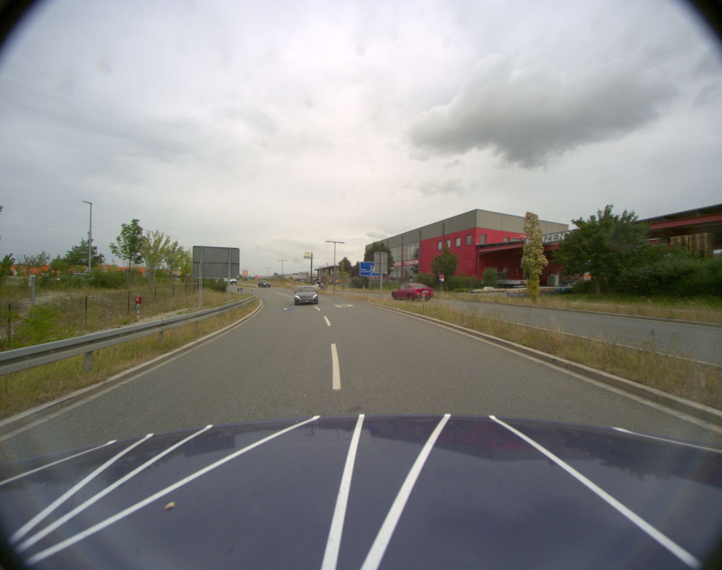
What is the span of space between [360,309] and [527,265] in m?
10.4

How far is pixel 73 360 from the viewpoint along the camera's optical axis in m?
4.28

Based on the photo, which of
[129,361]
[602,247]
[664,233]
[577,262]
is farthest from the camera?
[664,233]

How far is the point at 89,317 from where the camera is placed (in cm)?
1212

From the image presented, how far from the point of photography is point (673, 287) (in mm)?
14771

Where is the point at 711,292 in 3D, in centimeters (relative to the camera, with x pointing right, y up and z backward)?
(1841, -26, -1338)

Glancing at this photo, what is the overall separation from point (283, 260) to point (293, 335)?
62.7 meters

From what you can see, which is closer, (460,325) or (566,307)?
(460,325)

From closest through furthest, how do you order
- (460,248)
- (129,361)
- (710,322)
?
(129,361), (710,322), (460,248)

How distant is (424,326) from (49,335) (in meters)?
11.3

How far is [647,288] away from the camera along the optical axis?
15758 mm

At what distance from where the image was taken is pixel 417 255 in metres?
53.4

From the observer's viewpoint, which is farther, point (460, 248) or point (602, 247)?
point (460, 248)

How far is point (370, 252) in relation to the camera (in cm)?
5236

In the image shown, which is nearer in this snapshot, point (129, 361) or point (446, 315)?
point (129, 361)

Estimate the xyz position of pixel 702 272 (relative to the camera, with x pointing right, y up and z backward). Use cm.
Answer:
(1807, 83, -1347)

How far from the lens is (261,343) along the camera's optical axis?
7645 millimetres

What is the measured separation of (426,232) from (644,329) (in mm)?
41841

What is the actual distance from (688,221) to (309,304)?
1161 inches

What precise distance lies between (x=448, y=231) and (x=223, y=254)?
3567cm

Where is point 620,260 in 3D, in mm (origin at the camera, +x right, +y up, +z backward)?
(17350, 1850, -17026)

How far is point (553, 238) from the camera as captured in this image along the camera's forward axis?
2741 centimetres

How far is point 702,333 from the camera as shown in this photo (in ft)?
23.3
